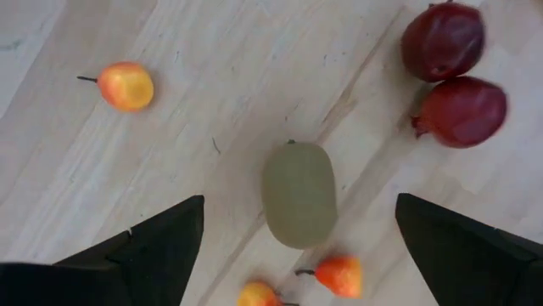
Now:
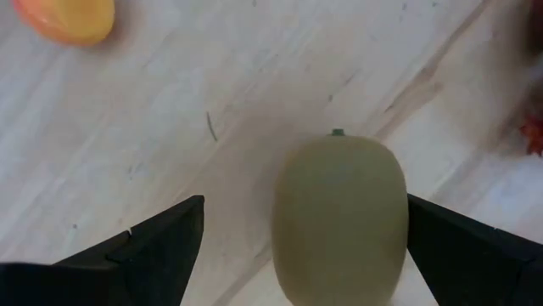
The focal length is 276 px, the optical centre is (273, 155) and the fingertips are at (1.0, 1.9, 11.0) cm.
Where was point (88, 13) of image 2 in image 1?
[141, 94]
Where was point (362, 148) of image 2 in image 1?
[306, 151]
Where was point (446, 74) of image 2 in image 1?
[359, 93]
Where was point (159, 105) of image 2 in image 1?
[182, 137]
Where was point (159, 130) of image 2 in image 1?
[184, 152]
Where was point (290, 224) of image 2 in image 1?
[271, 203]
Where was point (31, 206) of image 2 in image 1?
[115, 206]
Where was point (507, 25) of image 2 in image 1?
[392, 58]
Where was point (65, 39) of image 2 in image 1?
[129, 110]
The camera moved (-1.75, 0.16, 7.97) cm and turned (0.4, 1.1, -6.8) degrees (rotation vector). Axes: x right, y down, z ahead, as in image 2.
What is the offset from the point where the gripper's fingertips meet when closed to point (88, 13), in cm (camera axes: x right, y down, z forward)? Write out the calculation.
Same point in image 1: (141, 94)
Lens distortion: small
Corrected for the turn = (141, 94) rotated by (-0.4, -1.1, 6.8) degrees = (143, 80)
Shift in y = 80 - 13 = 67 px
Pixels from centre = 80 - 155 = -75 px
Depth = (focal length * move down - pixels from centre * move ahead) / shift = (276 * 0.16 - (-75) * 7.97) / 67 = (44.16 - (-597.75)) / 67 = 641.91 / 67 = 9.6 cm
Right of the camera = (x - centre x) * depth / focal length = (88 - 273) * 9.6 / 276 = -6.4 cm
Down from the camera = (y - centre y) * depth / focal length = (13 - 155) * 9.6 / 276 = -4.9 cm
From the fingertips = (right, down, depth) - fingertips = (-6.4, -4.9, 9.6) - (1.0, 1.9, 11.0) = (-7.4, -6.8, -1.4) cm
Would closing now pinch that exact spot? no
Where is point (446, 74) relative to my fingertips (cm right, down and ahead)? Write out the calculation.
Same point in image 1: (359, 93)
Lens distortion: small
Corrected for the turn = (359, 93) rotated by (-0.4, -1.1, 6.8) degrees = (360, 106)
Shift in x = 360 - 446 = -86 px
Pixels from centre = 360 - 273 = 87 px
Depth = (focal length * move right - pixels from centre * move ahead) / shift = (276 * (-1.75) - 87 * 7.97) / (-86) = (-483 - 693.39) / (-86) = -1176.39 / (-86) = 13.7 cm
Right of the camera = (x - centre x) * depth / focal length = (446 - 273) * 13.7 / 276 = 8.6 cm
Down from the camera = (y - centre y) * depth / focal length = (74 - 155) * 13.7 / 276 = -4.0 cm
From the fingertips = (right, down, depth) - fingertips = (8.6, -4.0, 13.7) - (1.0, 1.9, 11.0) = (7.6, -5.9, 2.7) cm
Would closing now pinch that exact spot? no
